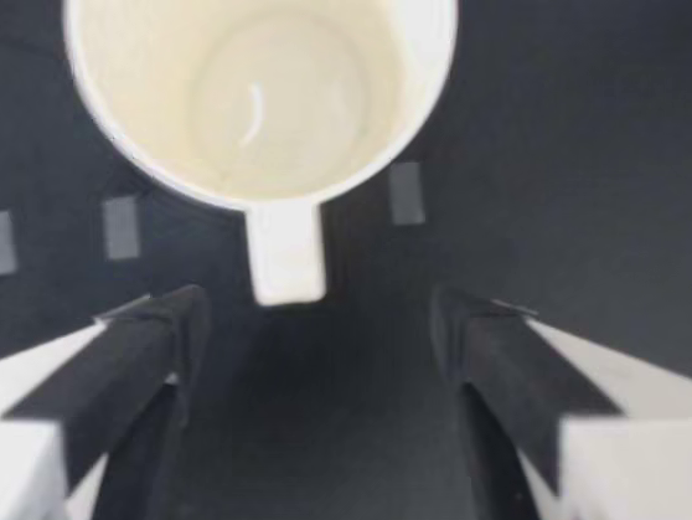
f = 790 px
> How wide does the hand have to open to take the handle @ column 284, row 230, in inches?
0.7 inches
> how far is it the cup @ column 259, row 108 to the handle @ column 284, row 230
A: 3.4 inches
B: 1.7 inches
A
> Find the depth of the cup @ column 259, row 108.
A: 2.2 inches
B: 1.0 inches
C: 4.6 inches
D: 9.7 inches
D
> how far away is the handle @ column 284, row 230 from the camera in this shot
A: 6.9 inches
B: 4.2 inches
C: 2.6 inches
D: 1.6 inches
A
